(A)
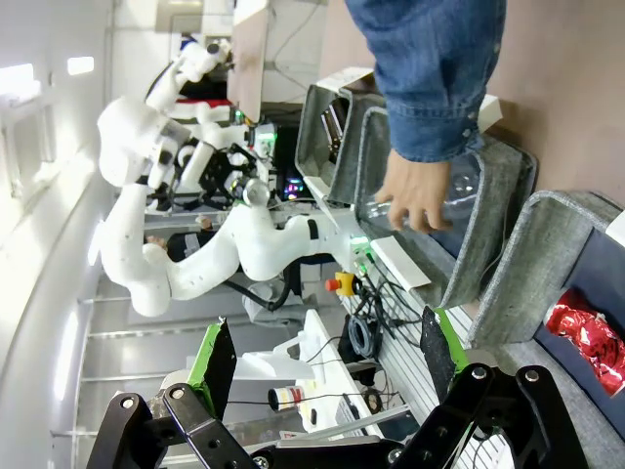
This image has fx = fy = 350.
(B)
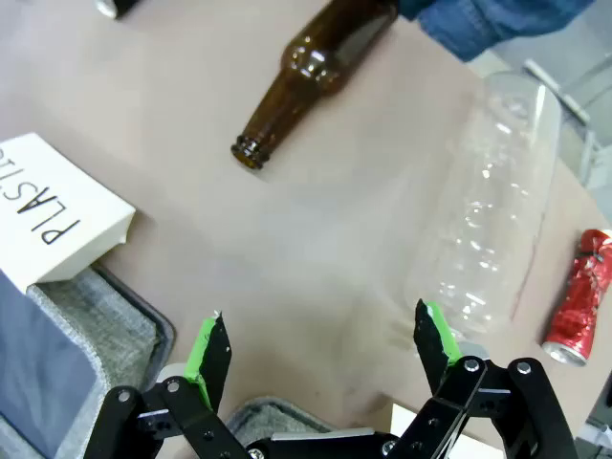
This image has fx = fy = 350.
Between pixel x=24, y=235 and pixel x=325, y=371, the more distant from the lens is pixel x=325, y=371.
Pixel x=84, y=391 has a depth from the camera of 21.9 centimetres.
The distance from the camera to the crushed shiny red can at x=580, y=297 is 24.7 centimetres.
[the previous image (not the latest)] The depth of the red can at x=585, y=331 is 27.5 centimetres.
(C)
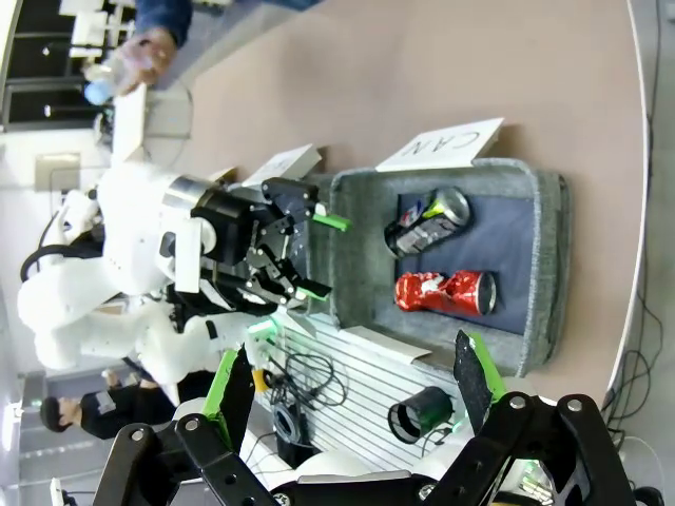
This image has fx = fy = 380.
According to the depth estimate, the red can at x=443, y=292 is 45.2 centimetres from the camera.
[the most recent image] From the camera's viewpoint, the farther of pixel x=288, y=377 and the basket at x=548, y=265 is pixel x=288, y=377.
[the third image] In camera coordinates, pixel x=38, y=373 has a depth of 427.8 centimetres.
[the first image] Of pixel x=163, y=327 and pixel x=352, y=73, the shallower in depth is pixel x=352, y=73.
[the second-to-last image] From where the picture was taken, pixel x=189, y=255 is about 24.4 centimetres away.
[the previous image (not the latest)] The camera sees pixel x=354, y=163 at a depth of 26.4 centimetres.
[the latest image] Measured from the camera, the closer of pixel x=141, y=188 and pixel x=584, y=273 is pixel x=584, y=273.
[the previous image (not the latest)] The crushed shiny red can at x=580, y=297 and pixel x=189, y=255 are 34.1 centimetres apart.
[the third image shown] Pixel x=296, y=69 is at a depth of 69.9 centimetres.
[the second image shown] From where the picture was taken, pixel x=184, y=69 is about 25.6 centimetres away.
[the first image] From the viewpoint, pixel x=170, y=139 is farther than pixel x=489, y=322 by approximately 21.9 centimetres.
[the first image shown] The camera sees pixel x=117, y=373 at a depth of 282.4 centimetres.
